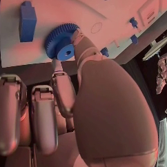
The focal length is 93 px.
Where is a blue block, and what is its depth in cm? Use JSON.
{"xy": [27, 21], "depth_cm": 6.0}
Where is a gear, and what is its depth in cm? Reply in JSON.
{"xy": [61, 42], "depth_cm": 12.0}
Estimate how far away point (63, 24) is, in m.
0.113
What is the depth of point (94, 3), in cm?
9.2
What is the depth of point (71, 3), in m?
0.092
